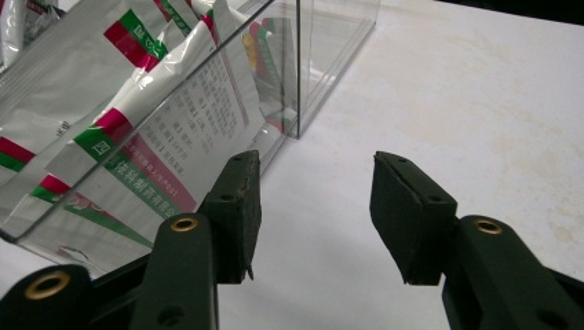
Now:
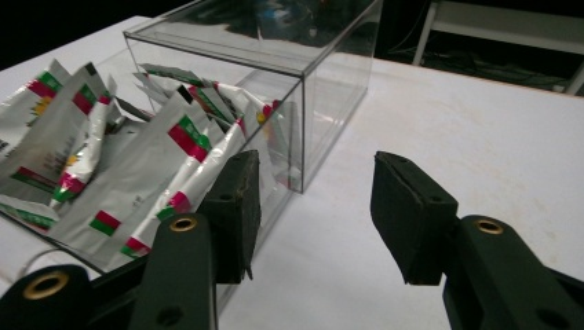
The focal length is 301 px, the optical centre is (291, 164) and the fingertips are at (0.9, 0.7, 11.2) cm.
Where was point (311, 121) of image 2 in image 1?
[309, 55]
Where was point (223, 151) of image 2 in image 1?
[183, 57]
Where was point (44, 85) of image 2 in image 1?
out of view
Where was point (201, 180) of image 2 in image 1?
[151, 95]
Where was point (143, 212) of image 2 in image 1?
[68, 141]
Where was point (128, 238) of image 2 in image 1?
[45, 176]
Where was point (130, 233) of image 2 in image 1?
[46, 168]
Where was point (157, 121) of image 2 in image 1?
[84, 12]
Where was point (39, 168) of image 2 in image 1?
out of view
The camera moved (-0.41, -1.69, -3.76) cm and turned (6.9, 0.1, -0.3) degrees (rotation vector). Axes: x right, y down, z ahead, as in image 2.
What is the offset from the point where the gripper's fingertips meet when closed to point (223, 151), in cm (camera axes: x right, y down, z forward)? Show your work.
Same point in image 1: (183, 57)
Lens distortion: small
With the camera's turn undone = (183, 57) rotated by (-6.9, -0.1, 0.3) degrees = (187, 96)
Shift in y = 96 − 151 = -55 px
Pixels from centre = 96 − 164 = -68 px
Depth = (focal length × move down − pixels from centre × move ahead) ÷ shift = (301 × (-1.69) − (-68) × (-3.76)) ÷ (-55) = (-508.69 − 255.68) ÷ (-55) = -764.37 ÷ (-55) = 13.9 cm
Right of the camera = (x − centre x) × depth ÷ focal length = (223 − 291) × 13.9 ÷ 301 = -3.1 cm
Down from the camera = (y − centre y) × depth ÷ focal length = (151 − 164) × 13.9 ÷ 301 = -0.6 cm
From the fingertips = (right, down, depth) − fingertips = (-3.1, -0.6, 13.9) − (0.9, 0.7, 11.2) = (-4.0, -1.3, 2.7) cm
Is that point where the fingertips would close? no
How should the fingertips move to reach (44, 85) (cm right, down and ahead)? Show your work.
Same point in image 1: out of view, so can't triangulate
Estimated depth ≈ 17.2 cm
Right of the camera ≈ -14.3 cm
Down from the camera ≈ -4.6 cm
From the fingertips = (right, down, depth) − fingertips = (-14.3, -4.6, 17.2) − (0.9, 0.7, 11.2) = (-15.2, -5.3, 6.0) cm
Is that point where the fingertips would close? no
